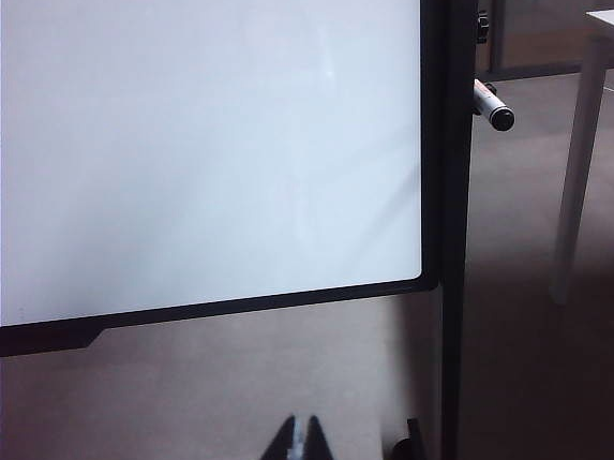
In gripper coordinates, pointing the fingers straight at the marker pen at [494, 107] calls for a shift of 10.8 cm to the right and 2.5 cm down.
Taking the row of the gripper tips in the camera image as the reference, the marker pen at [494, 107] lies above it.
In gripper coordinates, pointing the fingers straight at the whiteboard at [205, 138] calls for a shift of 11.0 cm to the left and 5.5 cm down.
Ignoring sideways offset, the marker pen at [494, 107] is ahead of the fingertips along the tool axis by 28.8 cm.
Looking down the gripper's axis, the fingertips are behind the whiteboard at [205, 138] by 30.0 cm.
